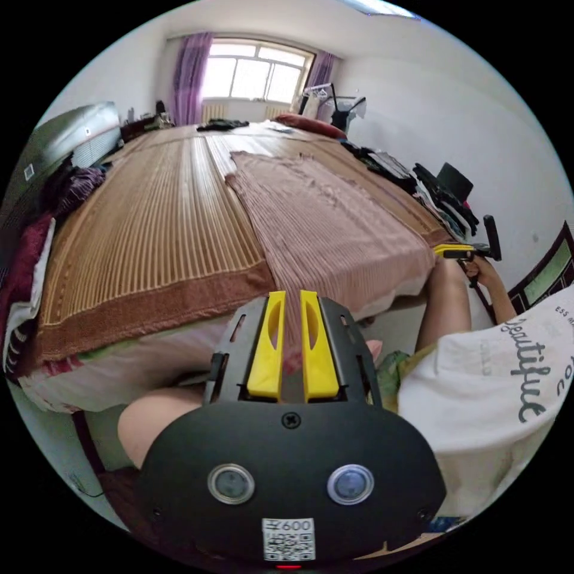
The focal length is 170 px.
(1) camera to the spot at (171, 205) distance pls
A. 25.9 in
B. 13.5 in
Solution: B. 13.5 in
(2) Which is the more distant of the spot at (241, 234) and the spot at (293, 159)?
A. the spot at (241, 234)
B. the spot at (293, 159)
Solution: B. the spot at (293, 159)
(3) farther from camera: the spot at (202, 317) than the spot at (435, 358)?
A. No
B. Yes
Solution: A. No
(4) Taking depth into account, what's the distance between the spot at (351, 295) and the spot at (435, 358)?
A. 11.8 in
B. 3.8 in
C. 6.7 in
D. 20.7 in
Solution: A. 11.8 in
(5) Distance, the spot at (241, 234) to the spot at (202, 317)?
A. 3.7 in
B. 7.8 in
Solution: B. 7.8 in
